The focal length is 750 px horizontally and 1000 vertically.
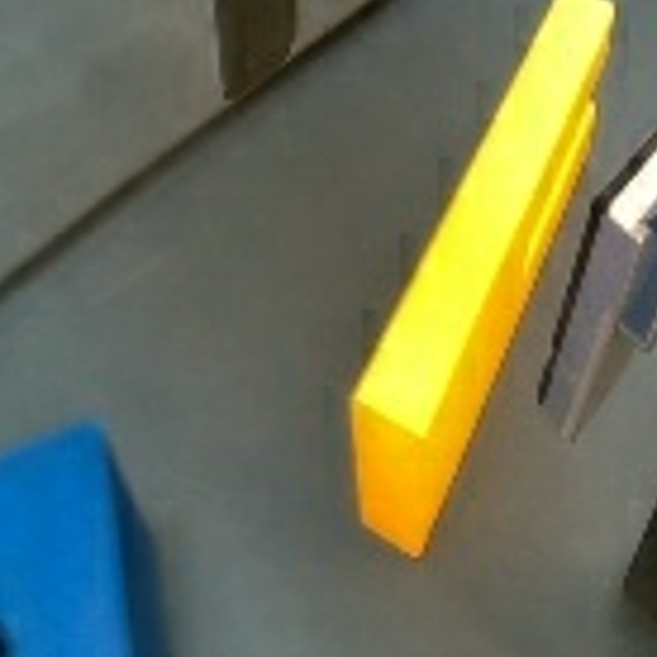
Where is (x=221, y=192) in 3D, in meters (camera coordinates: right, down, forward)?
(-0.043, -0.041, 0.304)

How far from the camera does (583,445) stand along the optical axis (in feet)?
0.777

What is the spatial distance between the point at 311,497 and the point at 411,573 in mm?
37

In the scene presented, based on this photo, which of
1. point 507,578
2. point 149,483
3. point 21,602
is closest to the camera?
point 21,602

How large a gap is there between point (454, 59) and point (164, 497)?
0.194 metres

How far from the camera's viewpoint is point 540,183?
22.5 cm

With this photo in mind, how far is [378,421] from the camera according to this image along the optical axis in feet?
0.620

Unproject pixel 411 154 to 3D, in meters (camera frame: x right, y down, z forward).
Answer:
(0.034, -0.053, 0.306)

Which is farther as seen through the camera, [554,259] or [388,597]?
[554,259]

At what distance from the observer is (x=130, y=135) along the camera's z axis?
30.0 cm

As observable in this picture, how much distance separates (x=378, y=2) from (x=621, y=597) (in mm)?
234

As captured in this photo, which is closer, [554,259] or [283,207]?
[554,259]

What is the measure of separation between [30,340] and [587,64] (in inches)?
8.21

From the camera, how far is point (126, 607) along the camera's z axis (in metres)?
0.172

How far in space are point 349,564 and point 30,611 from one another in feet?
0.302

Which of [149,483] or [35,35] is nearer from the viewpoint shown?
[149,483]

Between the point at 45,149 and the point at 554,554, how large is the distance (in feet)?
0.699

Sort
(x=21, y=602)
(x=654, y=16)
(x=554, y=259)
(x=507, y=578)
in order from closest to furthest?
(x=21, y=602), (x=507, y=578), (x=554, y=259), (x=654, y=16)

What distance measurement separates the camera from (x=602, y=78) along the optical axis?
0.319m

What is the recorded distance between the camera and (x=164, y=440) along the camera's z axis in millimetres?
251

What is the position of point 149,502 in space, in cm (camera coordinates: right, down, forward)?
(-5.7, 4.2, 24.0)

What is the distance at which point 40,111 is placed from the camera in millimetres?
285

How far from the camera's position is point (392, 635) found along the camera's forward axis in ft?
0.698
